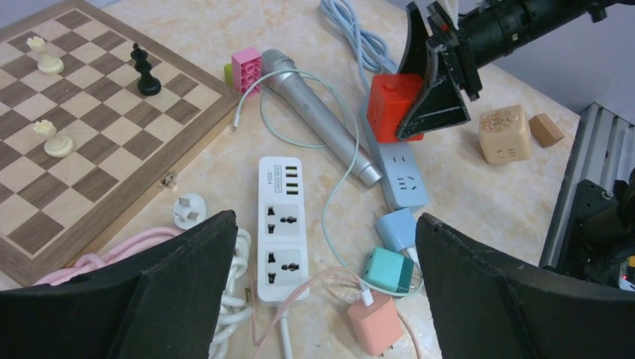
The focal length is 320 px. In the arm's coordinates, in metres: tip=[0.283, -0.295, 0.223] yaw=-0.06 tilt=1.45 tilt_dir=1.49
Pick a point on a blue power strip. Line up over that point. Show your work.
Blue power strip: at (404, 176)
Where the gripper would land: (290, 302)
Error right in the image: about 0.132 m
Error up in the image: about 0.156 m
Image right, in the arm's axes = (cos(yaw), sin(yaw)) = (cos(-0.06), sin(-0.06)) = (0.998, -0.060)
Image up, in the arm's axes = (-sin(yaw), cos(yaw)) = (0.060, 0.998)
Move = error right * image right + error up * image up = 0.132 * (0.998, -0.060) + 0.156 * (0.060, 0.998) = (0.141, 0.148) m
New position = tip + move = (0.283, -0.295) + (0.141, 0.148) = (0.424, -0.147) m
Distance to move = sqrt(0.141^2 + 0.148^2) = 0.204 m
Lined up to begin with (within 0.02 m)? 0.204 >= 0.02, so no
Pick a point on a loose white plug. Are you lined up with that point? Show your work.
Loose white plug: at (187, 212)
Where the gripper would land: (290, 302)
Error right in the image: about -0.103 m
Error up in the image: about 0.075 m
Image right, in the arm's axes = (cos(yaw), sin(yaw)) = (cos(-0.06), sin(-0.06)) = (0.998, -0.060)
Image up, in the arm's axes = (-sin(yaw), cos(yaw)) = (0.060, 0.998)
Move = error right * image right + error up * image up = -0.103 * (0.998, -0.060) + 0.075 * (0.060, 0.998) = (-0.098, 0.081) m
New position = tip + move = (0.283, -0.295) + (-0.098, 0.081) = (0.185, -0.214) m
Distance to move = sqrt((-0.098)^2 + 0.081^2) = 0.127 m
Lined up (within 0.02 m)? 0.127 >= 0.02, so no
